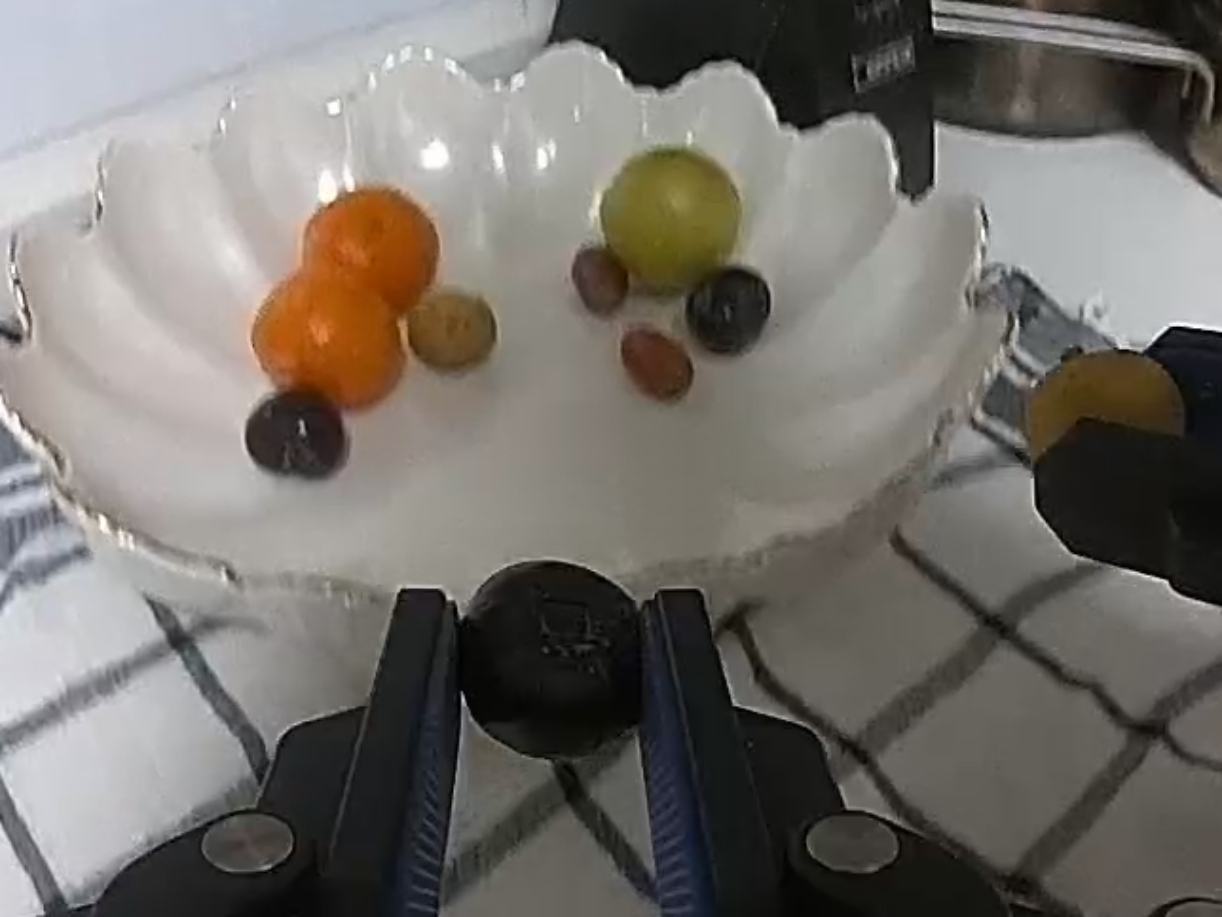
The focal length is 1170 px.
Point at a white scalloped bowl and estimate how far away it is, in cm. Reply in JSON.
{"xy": [807, 445], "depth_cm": 32.9}
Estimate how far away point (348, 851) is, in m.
0.079
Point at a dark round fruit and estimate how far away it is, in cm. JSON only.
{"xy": [555, 642], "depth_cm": 11.8}
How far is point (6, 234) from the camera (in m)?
0.399
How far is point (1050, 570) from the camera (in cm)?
29.9
